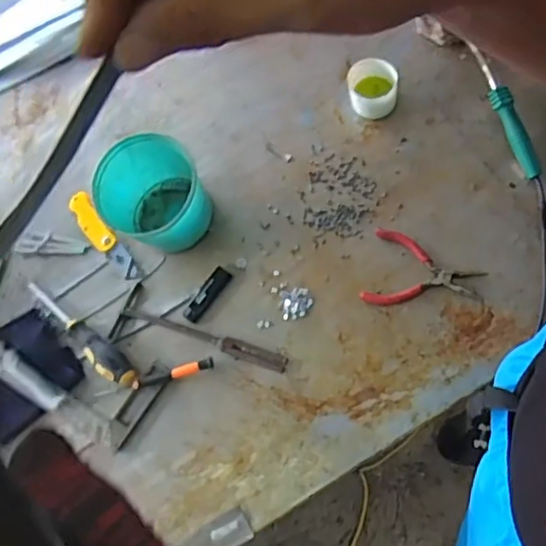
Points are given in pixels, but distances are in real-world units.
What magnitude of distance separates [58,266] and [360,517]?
0.92m

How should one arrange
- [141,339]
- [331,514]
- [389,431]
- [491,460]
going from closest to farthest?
[491,460] → [389,431] → [141,339] → [331,514]

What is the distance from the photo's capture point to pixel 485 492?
0.64 m

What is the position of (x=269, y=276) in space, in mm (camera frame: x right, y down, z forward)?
(0, 5, 832)

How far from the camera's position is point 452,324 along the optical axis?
765 millimetres

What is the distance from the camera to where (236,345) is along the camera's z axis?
0.81 m

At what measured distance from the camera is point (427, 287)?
2.561 ft

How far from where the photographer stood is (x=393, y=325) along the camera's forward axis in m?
0.78

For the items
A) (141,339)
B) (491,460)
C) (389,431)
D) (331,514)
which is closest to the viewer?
(491,460)

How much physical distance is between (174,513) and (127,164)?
1.412ft

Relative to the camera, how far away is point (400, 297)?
2.581 feet

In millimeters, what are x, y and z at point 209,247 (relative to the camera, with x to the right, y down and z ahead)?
(-79, -35, 868)

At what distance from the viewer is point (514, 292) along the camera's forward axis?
0.77m

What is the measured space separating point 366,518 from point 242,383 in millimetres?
801

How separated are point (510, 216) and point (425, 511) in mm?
864

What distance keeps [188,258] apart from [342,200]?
0.716ft

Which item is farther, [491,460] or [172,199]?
[172,199]

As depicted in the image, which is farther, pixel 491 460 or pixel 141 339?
pixel 141 339

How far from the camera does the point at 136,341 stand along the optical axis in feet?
2.75

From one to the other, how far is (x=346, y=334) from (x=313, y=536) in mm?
819

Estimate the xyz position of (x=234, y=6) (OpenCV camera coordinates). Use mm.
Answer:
(-11, -85, 204)

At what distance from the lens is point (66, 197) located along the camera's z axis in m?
0.90
